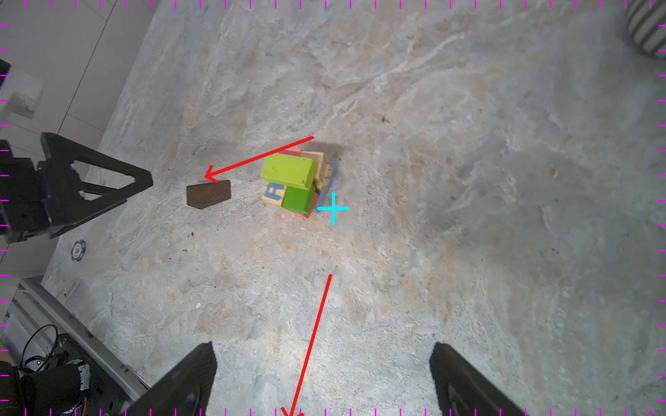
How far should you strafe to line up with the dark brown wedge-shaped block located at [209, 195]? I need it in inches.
left 6.8 in

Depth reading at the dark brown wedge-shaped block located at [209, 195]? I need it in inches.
about 14.6 in

